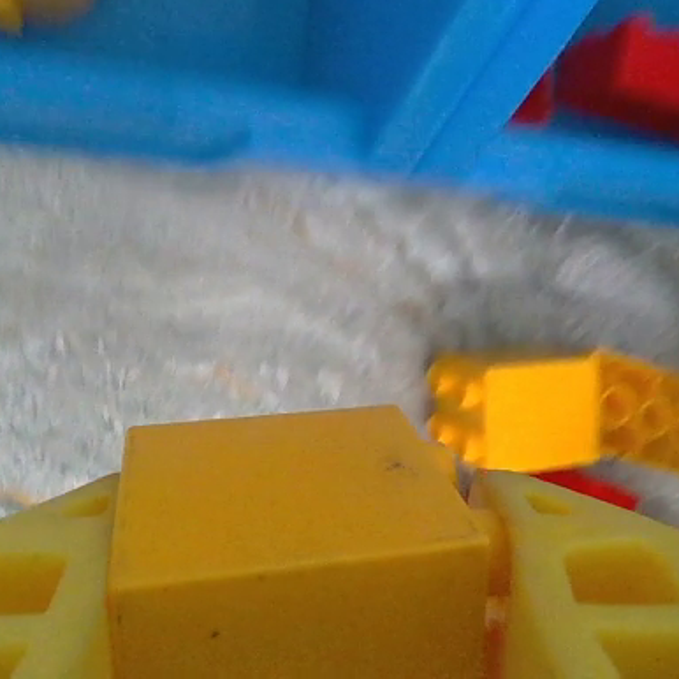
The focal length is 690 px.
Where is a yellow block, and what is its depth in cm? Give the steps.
Position in the image: (303, 546)
Edge pixels: (113, 542), (488, 542)
Size in the image = 488 - 113 = 375 px
Physical size ≈ 3.7 cm
Distance = focal length × physical size / size in the image = 690 × 3.7 / 375 = 6.8 cm
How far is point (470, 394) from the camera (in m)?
0.198
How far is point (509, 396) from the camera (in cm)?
19.7
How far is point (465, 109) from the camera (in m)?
0.141
